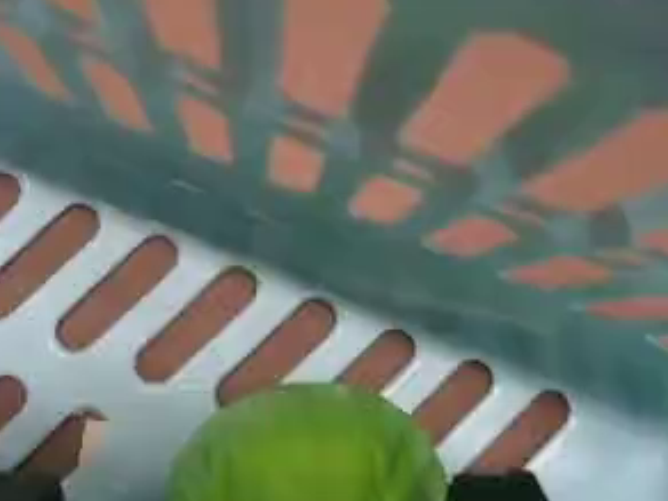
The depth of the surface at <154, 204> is 8.9 in.
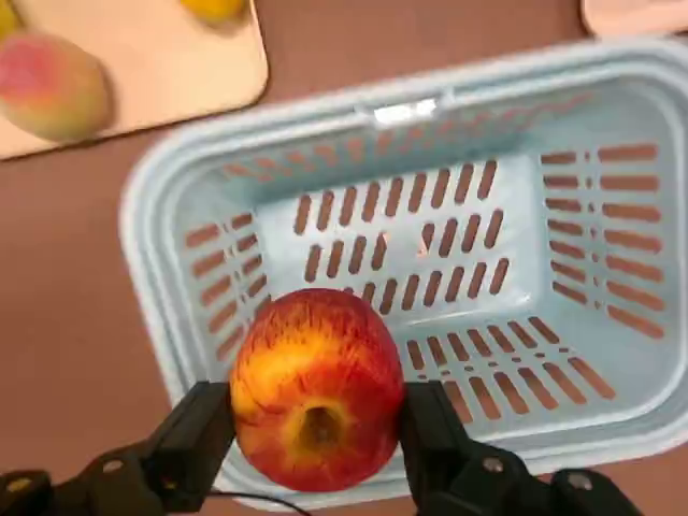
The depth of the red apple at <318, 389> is 4.8 in.
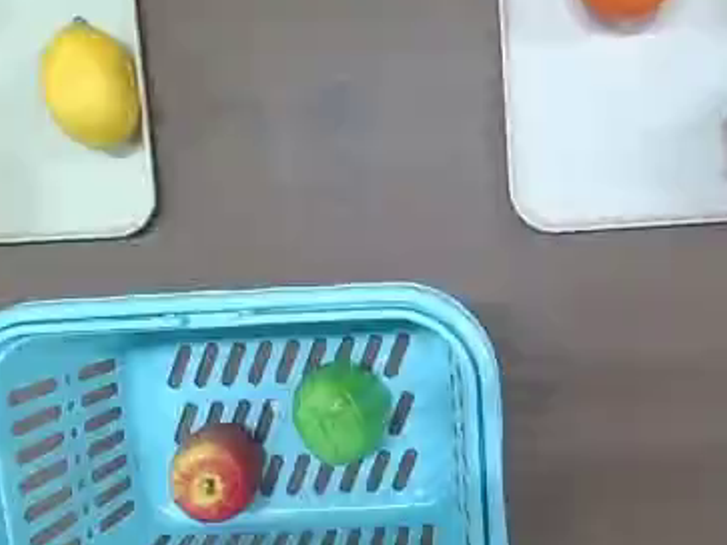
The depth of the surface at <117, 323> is 18.0 in.
